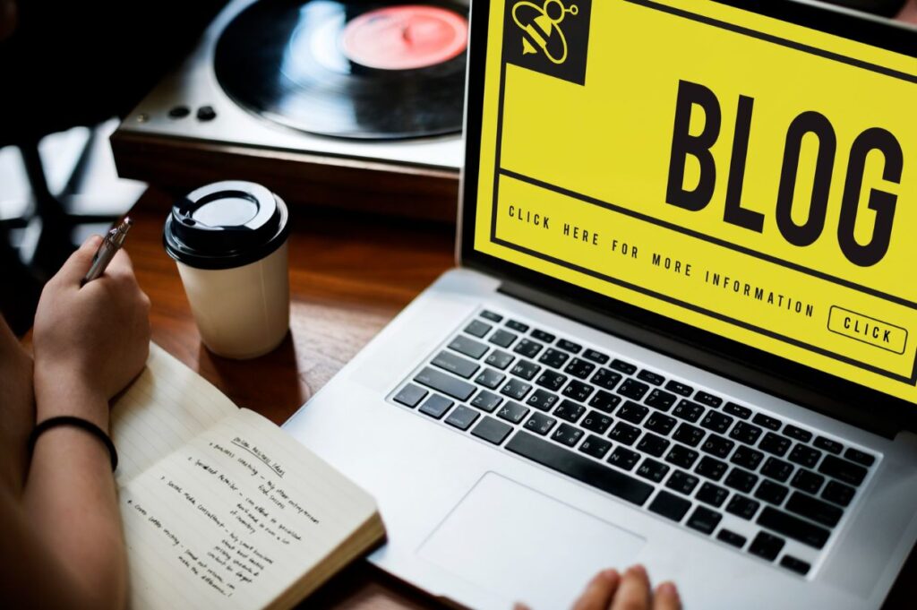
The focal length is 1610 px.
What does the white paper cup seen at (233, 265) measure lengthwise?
Roughly 111 mm at its longest.
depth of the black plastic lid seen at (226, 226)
That's 989 mm.
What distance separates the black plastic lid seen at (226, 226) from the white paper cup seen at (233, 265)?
The distance is about 25 mm.
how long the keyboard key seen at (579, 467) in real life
I'd say 87 mm.
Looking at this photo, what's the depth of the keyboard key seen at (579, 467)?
Estimated at 945 mm.
